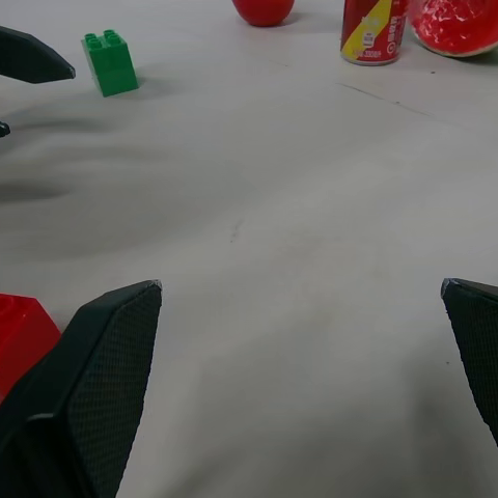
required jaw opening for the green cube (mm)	32
